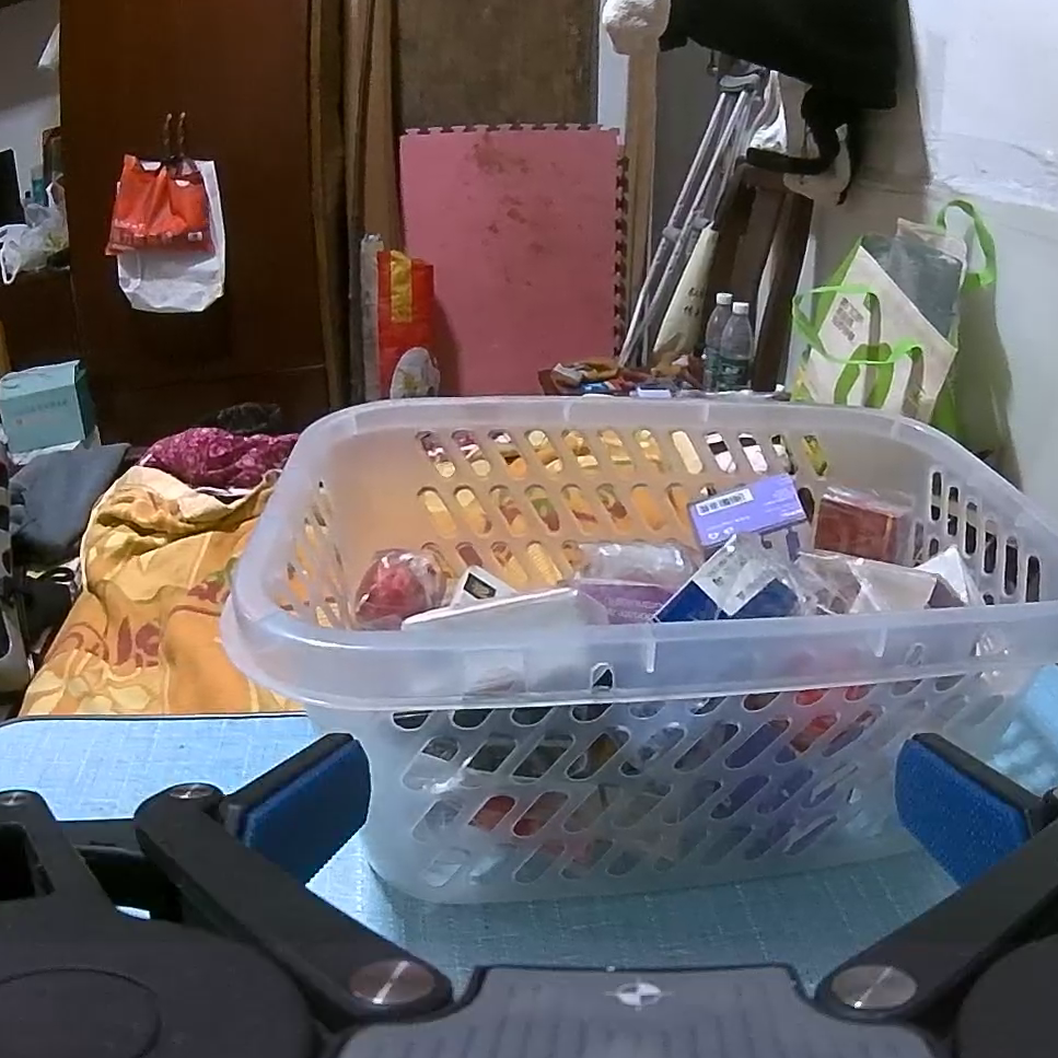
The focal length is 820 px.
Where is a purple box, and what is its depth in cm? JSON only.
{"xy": [760, 507], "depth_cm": 35.6}
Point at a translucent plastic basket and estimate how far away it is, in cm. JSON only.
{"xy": [651, 754], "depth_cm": 23.8}
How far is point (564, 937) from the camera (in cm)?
26.5
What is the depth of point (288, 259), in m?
2.062
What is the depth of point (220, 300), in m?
2.058
